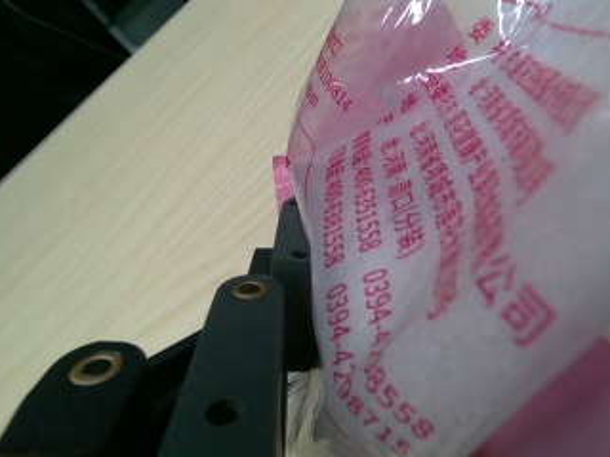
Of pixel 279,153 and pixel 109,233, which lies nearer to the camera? Looking at pixel 279,153 and pixel 109,233, the camera sits closer to pixel 279,153.
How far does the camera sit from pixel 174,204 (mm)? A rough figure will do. The range from the camera to pixel 174,204 is 277 millimeters.
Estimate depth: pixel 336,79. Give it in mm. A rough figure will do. The camera sees pixel 336,79 at a depth of 113 millimeters.
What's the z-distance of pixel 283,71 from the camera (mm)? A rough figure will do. The camera is separated from pixel 283,71 by 293 millimeters.
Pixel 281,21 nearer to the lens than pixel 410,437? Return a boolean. false
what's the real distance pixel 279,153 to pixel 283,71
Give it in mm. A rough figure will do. A string stretched from pixel 279,153 to pixel 283,71 would measure 79 millimeters.
